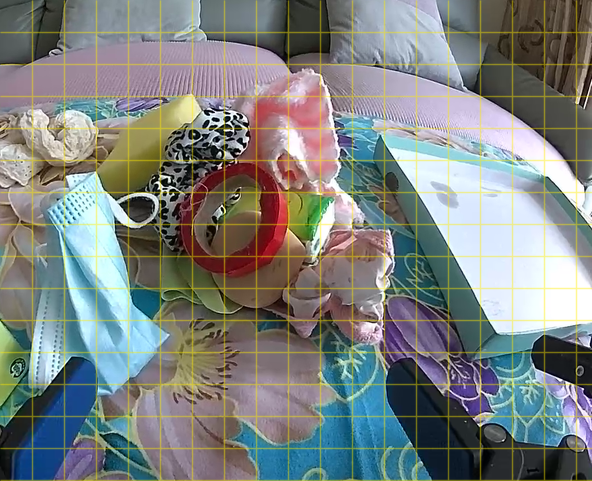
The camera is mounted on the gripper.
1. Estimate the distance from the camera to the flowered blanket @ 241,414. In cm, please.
Roughly 13.8 cm.
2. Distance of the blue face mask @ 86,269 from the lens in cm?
Roughly 11.4 cm.
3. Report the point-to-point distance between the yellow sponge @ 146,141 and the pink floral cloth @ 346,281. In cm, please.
Roughly 16.5 cm.
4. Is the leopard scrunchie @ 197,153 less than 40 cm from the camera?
Yes.
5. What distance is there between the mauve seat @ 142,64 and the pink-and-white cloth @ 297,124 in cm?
Roughly 48.4 cm.
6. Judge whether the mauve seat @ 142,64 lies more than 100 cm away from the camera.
No.
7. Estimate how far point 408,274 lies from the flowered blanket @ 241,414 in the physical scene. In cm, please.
Roughly 14.9 cm.
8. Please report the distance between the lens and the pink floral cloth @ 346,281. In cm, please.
Roughly 15.2 cm.
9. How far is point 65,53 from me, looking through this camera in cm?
Roughly 58.9 cm.
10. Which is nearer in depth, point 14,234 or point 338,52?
Point 14,234.
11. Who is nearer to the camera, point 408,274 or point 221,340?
Point 221,340.
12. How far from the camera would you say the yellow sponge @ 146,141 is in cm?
Roughly 21.5 cm.
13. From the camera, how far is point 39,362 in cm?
Roughly 10.4 cm.
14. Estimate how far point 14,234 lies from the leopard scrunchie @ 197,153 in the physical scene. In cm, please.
Roughly 14.9 cm.
